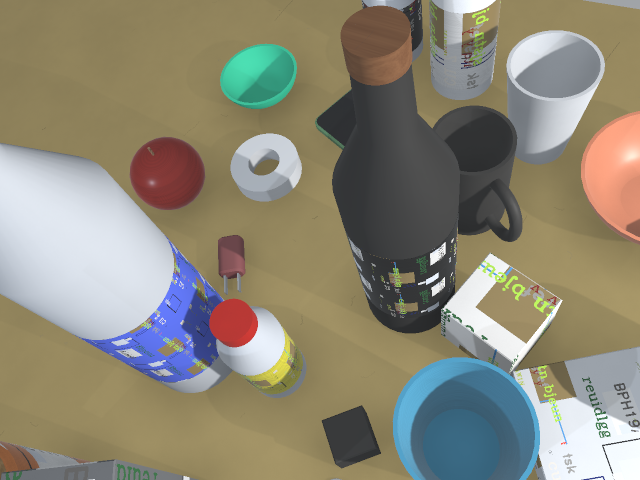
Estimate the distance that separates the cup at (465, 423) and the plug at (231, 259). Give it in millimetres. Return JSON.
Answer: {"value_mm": 246}
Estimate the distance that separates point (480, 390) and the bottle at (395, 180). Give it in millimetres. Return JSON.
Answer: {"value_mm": 189}
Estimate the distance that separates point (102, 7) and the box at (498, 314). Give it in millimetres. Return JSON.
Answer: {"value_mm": 643}
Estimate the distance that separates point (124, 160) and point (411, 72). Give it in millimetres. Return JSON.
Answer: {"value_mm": 453}
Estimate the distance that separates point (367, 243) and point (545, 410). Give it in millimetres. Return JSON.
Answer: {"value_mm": 192}
